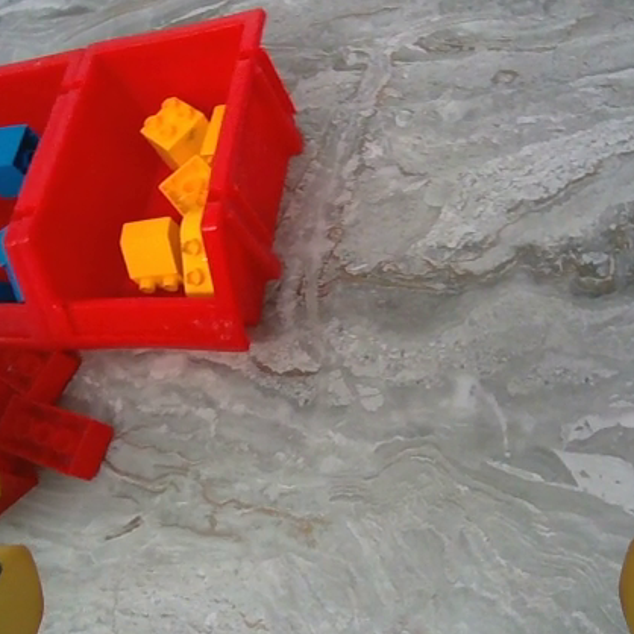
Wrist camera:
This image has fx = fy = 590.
Pushed sideways the long way to the frame's border, which border does the yellow brick at pixel x=176, y=129 hit, right or left?
=> right
If the yellow brick at pixel x=176, y=129 were nudged slightly to the left from the camera's view, would the yellow brick at pixel x=176, y=129 and the blue lego at pixel x=5, y=149 end up further apart or closer together?
=> closer together
Is there more horizontal room between the blue lego at pixel x=5, y=149 and the left edge of the photo than between it and the right edge?
=> no
